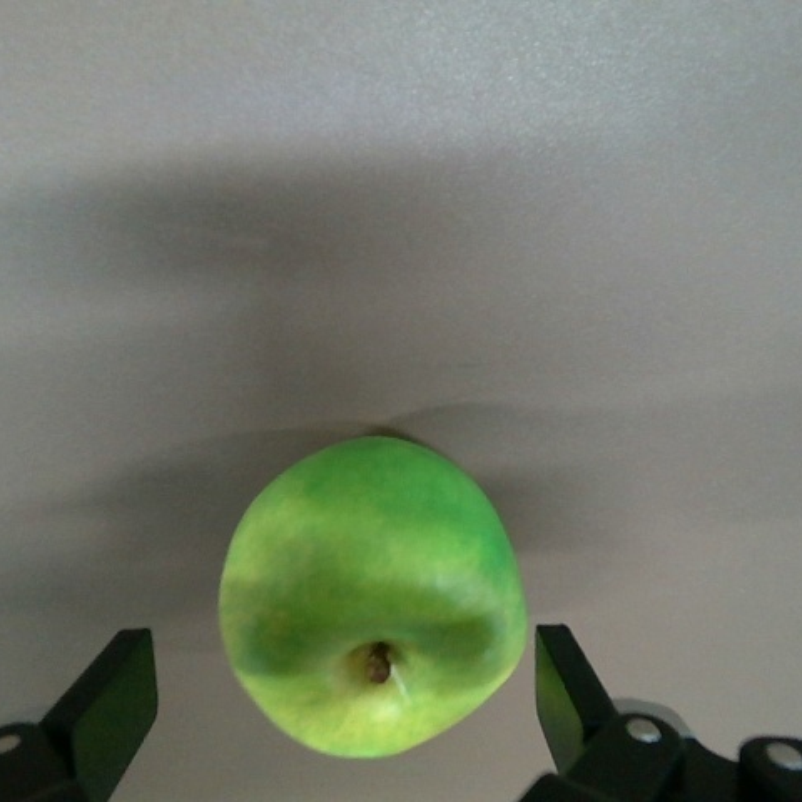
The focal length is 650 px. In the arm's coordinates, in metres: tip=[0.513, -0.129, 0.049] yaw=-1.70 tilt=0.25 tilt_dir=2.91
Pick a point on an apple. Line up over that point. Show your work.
Apple: pixel (375, 595)
Where the gripper would land: (345, 638)
Error right in the image ≈ 0.009 m
Error up in the image ≈ 0.018 m
Image right, in the arm's axes = (cos(yaw), sin(yaw)) = (cos(-1.70), sin(-1.70)) = (-0.129, -0.992)
Image up, in the arm's axes = (-sin(yaw), cos(yaw)) = (0.992, -0.129)
Move = error right · image right + error up · image up = 0.009 · (-0.129, -0.992) + 0.018 · (0.992, -0.129) = (0.017, -0.011) m
Target = tip + move = (0.513, -0.129) + (0.017, -0.011) = (0.530, -0.140) m
Distance to move = √(0.017² + (-0.011)²) = 0.02025 m
Lined up before moving (within 0.02 m)? 0.02025 ≥ 0.02, so no
